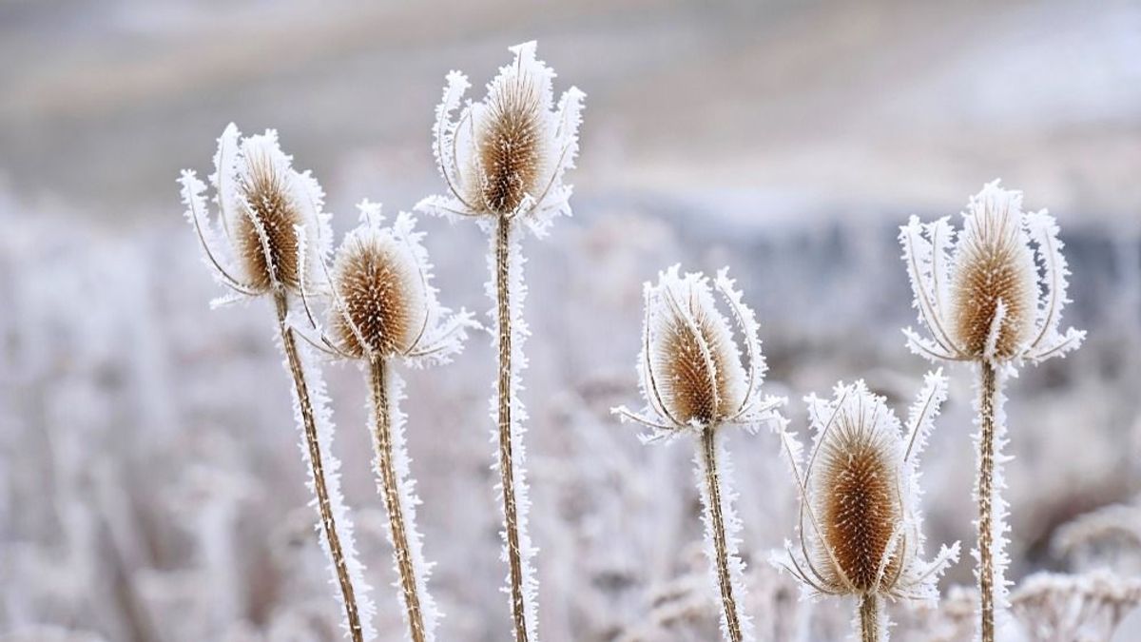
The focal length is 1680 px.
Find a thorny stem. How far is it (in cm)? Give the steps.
Pixel: (394, 499)
Edge pixels: (373, 359), (416, 641)
Apparent span = √((416 - 373)² + (641 - 359)²) = 285 px
Actual span ≈ 10.6 cm
Depth = focal length × actual span / apparent span = 1680 × 10.6 / 285 = 62.5 cm
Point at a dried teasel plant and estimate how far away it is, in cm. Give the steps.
Pixel: (280, 270)
Edge pixels: (234, 128), (361, 640)
Apparent span = √((361 - 234)² + (640 - 128)²) = 528 px
Actual span ≈ 19.9 cm
Depth = focal length × actual span / apparent span = 1680 × 19.9 / 528 = 63.3 cm
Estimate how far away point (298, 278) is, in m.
0.64
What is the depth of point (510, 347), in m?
0.62
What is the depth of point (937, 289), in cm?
60.1
